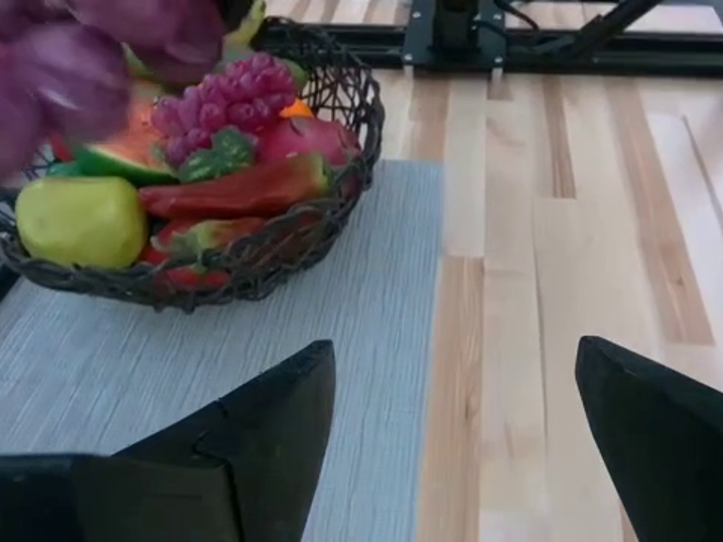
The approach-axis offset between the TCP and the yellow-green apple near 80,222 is 201 mm.
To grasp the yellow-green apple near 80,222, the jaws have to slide left.
